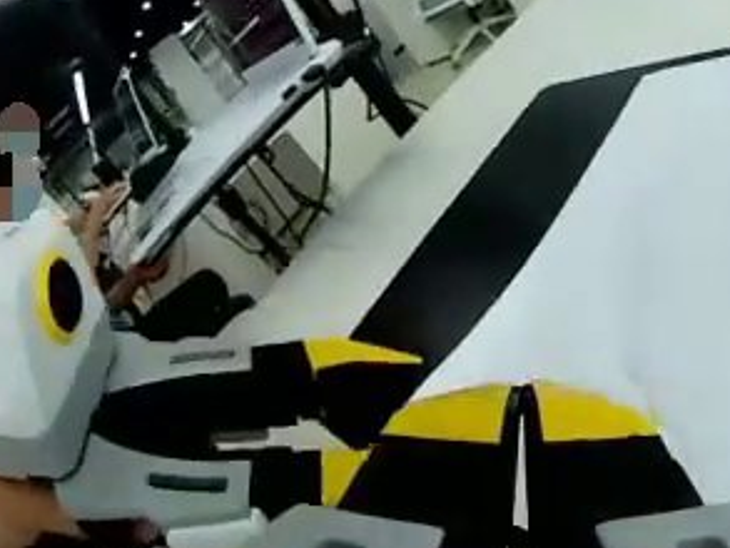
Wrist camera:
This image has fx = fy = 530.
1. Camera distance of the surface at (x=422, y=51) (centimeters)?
330.8 centimeters
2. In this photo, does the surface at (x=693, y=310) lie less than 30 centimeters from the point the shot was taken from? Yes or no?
Yes
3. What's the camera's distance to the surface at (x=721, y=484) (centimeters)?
12.2 centimeters
